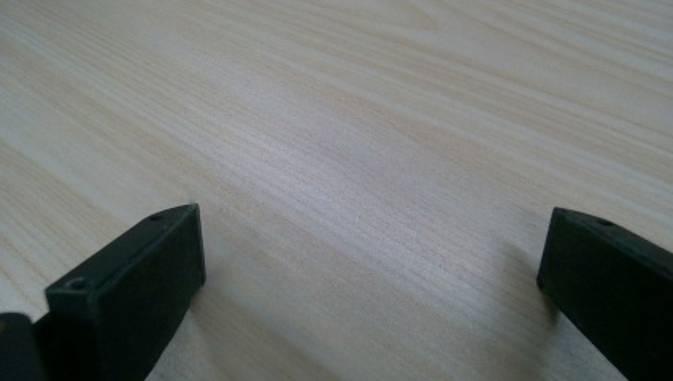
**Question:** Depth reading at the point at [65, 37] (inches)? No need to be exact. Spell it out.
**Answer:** Six inches.

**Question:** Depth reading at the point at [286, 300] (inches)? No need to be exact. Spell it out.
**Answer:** Four inches.

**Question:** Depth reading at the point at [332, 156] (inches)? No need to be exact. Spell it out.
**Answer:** Five inches.

